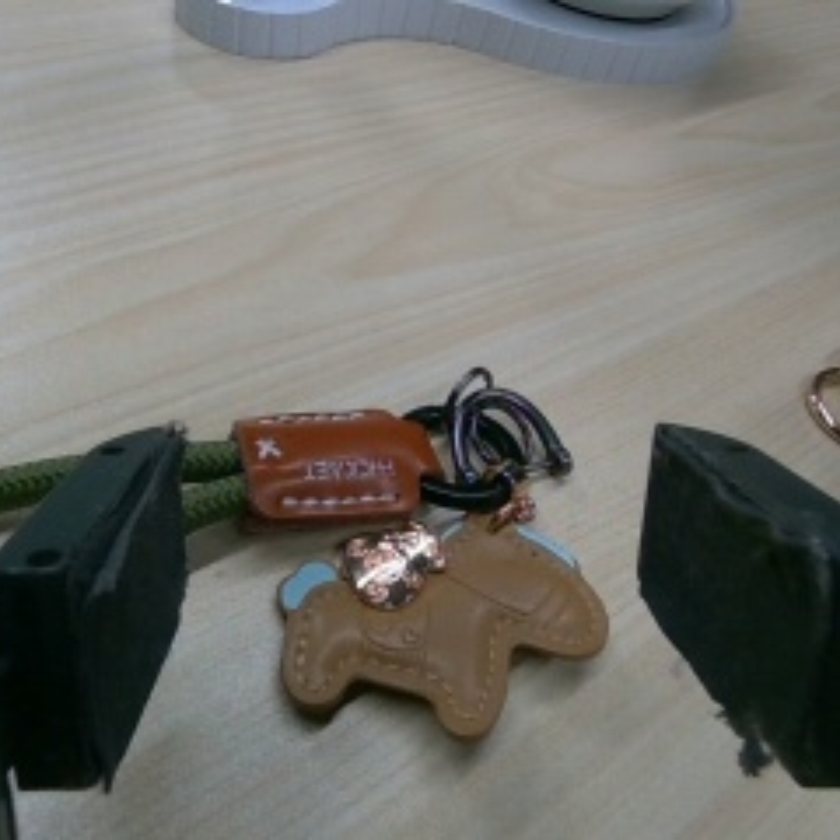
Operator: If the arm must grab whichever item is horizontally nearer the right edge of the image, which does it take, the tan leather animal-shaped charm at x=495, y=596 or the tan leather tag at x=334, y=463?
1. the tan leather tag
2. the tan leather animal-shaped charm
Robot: 2. the tan leather animal-shaped charm
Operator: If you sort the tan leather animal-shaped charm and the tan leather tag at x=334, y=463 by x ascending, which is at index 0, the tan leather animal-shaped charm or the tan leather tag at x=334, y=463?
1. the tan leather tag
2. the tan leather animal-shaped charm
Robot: 1. the tan leather tag
